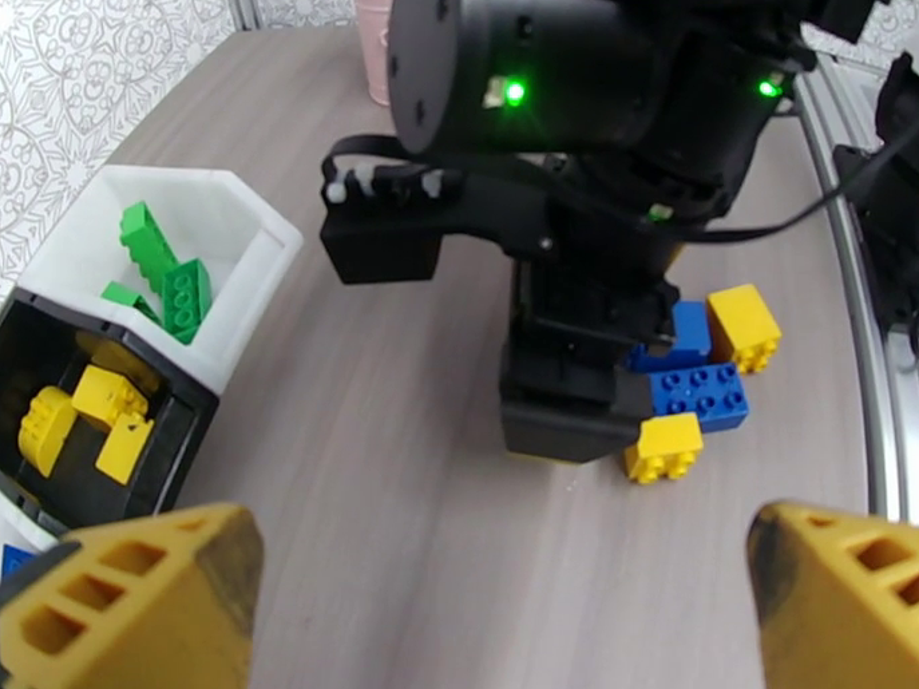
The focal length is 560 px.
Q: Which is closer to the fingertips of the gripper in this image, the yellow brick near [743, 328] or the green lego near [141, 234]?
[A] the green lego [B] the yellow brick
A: B
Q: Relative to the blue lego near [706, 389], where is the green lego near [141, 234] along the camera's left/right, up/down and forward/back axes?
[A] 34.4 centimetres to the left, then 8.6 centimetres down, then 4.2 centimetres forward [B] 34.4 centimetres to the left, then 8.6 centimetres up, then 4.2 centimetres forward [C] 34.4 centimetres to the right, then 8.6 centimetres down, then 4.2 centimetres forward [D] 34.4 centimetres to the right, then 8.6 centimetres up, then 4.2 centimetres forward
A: B
